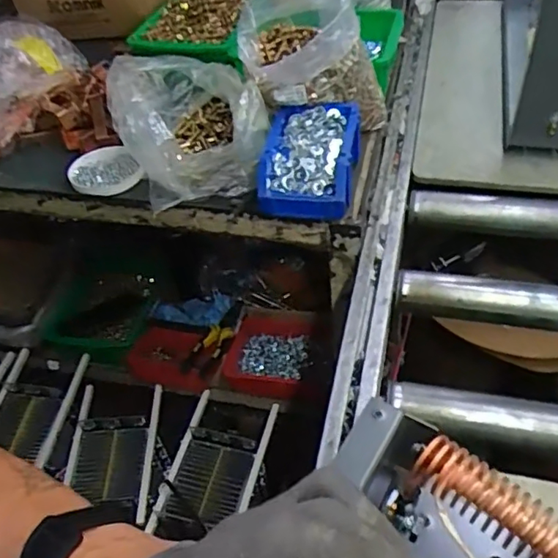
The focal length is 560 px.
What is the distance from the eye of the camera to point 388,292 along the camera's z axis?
593 mm

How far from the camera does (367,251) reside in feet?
2.10

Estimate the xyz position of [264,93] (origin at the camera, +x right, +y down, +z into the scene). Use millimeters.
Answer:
(-17, -227, 682)

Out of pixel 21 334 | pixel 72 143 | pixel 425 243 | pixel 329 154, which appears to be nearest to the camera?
pixel 329 154

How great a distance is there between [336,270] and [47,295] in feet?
2.26

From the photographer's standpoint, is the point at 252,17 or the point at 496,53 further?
the point at 496,53

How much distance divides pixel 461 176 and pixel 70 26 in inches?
28.93

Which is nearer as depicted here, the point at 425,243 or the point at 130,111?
the point at 130,111

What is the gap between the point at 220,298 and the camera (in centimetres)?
102.4

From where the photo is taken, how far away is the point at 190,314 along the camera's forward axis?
104.5cm

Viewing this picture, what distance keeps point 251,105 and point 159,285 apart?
0.58m

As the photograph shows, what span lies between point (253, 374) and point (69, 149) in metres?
0.47

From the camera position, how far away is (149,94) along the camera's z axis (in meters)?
0.78

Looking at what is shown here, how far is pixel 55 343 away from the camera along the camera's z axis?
103.6cm

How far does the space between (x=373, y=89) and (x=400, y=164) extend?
0.10m

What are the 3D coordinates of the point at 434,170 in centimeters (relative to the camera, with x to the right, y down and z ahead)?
(20.5, -14.2, 73.5)

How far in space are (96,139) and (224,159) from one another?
0.705ft

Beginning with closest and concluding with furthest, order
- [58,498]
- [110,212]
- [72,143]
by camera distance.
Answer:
[58,498], [110,212], [72,143]

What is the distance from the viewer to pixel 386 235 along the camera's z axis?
0.65 metres

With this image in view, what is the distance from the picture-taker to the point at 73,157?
0.76m

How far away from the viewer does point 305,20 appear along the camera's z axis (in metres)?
0.74

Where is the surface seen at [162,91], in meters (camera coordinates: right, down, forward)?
(-0.162, -0.260, 0.778)

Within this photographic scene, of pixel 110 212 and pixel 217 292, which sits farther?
pixel 217 292
